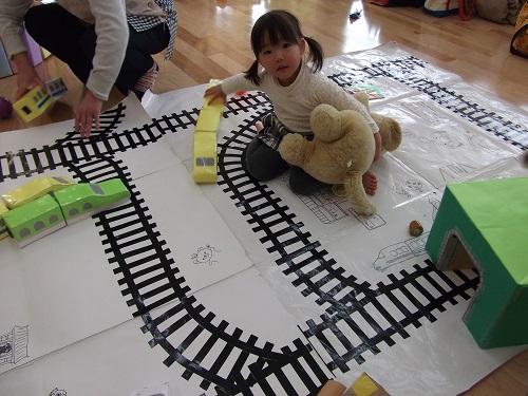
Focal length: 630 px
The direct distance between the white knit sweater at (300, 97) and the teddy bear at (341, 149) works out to 0.6 ft.
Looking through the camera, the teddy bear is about 5.2 ft away.
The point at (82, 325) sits 4.6 ft from the camera.
